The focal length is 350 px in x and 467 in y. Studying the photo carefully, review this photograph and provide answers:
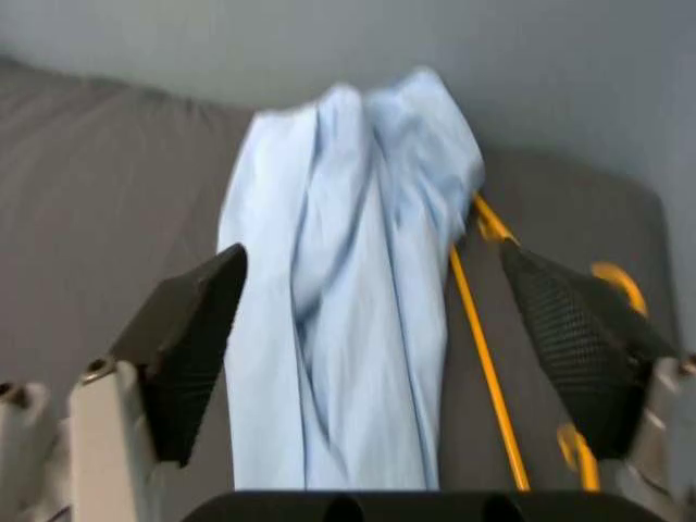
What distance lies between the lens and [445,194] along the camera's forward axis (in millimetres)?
503

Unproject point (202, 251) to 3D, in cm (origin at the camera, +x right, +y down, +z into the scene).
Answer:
(-21.9, -1.5, 55.0)

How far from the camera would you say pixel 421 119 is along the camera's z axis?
521 millimetres

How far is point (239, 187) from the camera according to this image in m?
0.536

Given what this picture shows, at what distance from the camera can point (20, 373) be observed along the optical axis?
0.492 meters

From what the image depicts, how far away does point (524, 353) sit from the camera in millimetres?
434

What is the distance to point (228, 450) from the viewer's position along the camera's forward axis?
0.404m

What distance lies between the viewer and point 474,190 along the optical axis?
51.9 cm

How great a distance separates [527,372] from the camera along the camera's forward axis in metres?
0.424

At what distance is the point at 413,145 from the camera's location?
1.708 ft
